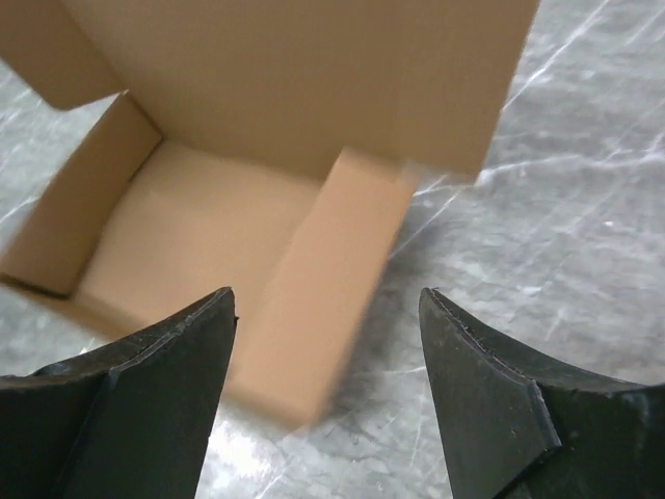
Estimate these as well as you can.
| the box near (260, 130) offset from gripper (L/R) | 5.9 centimeters to the left |
| remaining TCP advance to the box | 19.1 centimeters |
